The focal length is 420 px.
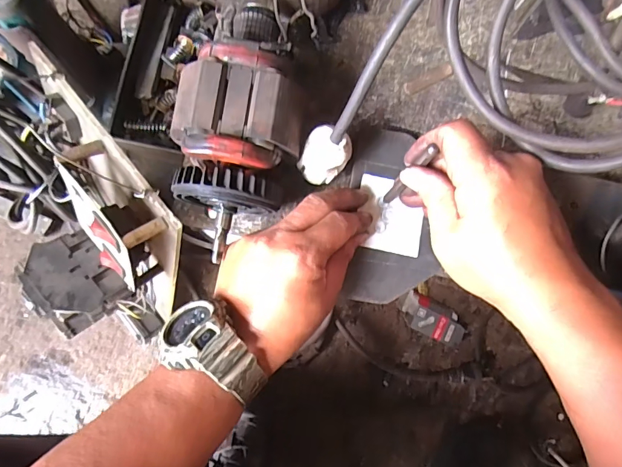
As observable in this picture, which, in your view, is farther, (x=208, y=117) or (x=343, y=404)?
(x=343, y=404)

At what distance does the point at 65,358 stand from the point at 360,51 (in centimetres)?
59.6

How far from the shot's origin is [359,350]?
2.097ft

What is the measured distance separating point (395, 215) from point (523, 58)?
0.616 ft

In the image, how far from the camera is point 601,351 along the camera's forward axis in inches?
8.58

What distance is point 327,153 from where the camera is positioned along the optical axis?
0.309m

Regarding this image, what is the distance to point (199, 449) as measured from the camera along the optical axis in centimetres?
25.5

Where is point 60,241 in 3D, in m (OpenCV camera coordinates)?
(-0.296, 0.010, 0.510)

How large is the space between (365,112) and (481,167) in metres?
0.155

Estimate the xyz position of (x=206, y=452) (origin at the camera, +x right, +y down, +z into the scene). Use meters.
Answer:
(-0.063, 0.133, 0.259)

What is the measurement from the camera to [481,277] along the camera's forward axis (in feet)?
0.817

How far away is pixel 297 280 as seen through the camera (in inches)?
10.87

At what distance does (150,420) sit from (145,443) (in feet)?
0.039

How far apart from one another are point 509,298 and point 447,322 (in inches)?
16.20

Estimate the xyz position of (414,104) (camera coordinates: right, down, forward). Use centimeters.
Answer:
(9.1, -11.4, 36.9)

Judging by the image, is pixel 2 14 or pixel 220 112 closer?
pixel 220 112

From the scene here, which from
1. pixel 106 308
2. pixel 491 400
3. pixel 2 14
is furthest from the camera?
pixel 491 400

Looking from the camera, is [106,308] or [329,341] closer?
[106,308]

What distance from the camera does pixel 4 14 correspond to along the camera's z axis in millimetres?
327

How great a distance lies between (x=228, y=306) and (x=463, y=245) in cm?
16.0

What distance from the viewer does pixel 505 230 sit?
233 mm

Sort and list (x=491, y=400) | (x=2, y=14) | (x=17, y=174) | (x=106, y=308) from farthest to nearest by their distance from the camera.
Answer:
(x=491, y=400) → (x=106, y=308) → (x=17, y=174) → (x=2, y=14)

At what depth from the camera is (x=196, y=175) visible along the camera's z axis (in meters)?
0.321
